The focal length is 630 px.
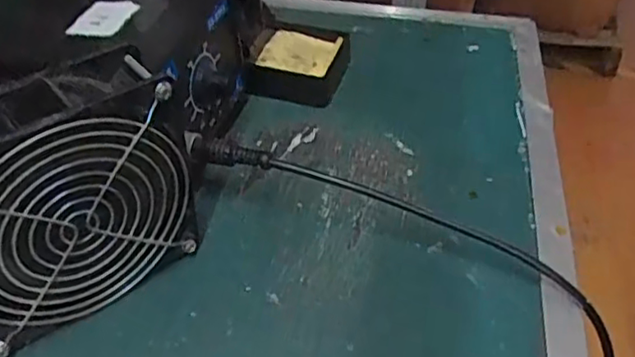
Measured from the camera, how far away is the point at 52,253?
0.284m

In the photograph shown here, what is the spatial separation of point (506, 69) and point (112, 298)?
13.44 inches

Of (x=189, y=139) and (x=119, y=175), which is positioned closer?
(x=119, y=175)

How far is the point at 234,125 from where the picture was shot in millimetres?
434

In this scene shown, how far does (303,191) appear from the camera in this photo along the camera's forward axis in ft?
1.276

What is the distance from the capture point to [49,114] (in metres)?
0.252

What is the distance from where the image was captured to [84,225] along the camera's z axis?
287 millimetres

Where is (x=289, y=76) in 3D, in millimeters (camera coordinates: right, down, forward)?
(-20, -74, 453)

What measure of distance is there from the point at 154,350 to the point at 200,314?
29mm

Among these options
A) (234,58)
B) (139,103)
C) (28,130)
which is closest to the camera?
(28,130)

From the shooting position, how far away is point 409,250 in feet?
1.191

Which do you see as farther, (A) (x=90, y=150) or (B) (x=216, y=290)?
(B) (x=216, y=290)

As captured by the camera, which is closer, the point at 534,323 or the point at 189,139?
the point at 534,323

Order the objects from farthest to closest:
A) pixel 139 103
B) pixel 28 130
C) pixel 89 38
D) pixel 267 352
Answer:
pixel 89 38 → pixel 267 352 → pixel 139 103 → pixel 28 130

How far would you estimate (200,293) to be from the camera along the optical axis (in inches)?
13.11

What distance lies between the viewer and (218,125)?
415 millimetres

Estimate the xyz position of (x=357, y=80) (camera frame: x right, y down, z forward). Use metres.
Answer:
(0.030, -0.074, 0.477)

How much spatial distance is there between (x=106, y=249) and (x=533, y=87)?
33.6cm

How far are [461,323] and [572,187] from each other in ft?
4.700

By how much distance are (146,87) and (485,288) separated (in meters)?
0.205

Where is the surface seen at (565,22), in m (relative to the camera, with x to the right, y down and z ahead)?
(0.691, -0.436, 1.772)

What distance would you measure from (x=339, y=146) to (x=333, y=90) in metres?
0.054

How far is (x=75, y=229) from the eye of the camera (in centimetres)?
28.4
